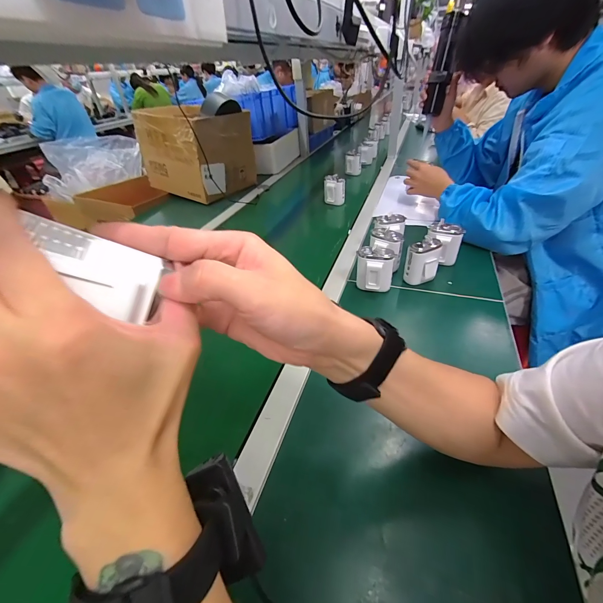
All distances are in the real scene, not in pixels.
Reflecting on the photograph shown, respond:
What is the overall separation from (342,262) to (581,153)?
0.496 m

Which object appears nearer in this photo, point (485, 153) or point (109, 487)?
point (109, 487)

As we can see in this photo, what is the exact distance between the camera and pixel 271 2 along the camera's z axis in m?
0.283

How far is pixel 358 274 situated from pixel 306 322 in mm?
436

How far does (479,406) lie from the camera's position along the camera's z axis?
279 millimetres

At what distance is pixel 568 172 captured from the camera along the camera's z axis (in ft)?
1.915

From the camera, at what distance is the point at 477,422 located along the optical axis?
278 mm

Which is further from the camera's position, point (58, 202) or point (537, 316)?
point (58, 202)

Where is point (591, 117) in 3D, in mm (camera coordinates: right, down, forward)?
(547, -348, 567)

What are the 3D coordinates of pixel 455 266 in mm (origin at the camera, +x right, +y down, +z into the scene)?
(343, -78, 668)

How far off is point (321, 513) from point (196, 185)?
103.7 centimetres

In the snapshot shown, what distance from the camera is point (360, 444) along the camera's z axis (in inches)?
15.02

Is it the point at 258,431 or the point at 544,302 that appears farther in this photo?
the point at 544,302

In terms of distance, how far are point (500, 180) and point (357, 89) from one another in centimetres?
195.9

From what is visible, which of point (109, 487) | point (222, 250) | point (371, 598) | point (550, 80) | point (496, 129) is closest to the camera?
point (109, 487)

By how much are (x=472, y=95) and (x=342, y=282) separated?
55.99 inches

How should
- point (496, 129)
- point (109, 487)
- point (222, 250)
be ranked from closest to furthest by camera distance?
point (109, 487), point (222, 250), point (496, 129)

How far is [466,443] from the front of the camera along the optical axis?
28.0 centimetres

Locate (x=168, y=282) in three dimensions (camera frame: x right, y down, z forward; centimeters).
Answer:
(-7.5, -1.1, 17.0)

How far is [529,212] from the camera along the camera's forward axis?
0.633 metres

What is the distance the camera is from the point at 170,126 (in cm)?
95.6

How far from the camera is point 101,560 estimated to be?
0.133 metres

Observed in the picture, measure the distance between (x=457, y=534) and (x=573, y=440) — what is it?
0.158 m
